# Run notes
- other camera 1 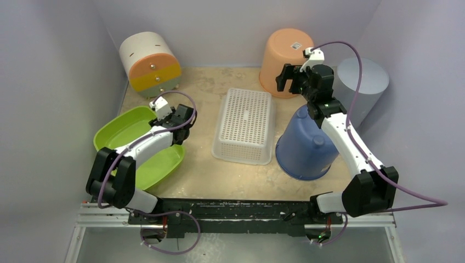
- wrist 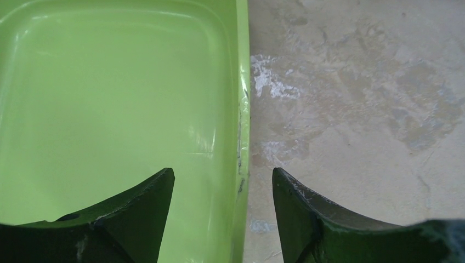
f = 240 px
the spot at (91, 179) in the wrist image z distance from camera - 0.234 m
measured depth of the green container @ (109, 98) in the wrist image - 0.246 m
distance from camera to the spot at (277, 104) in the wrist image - 0.241 m
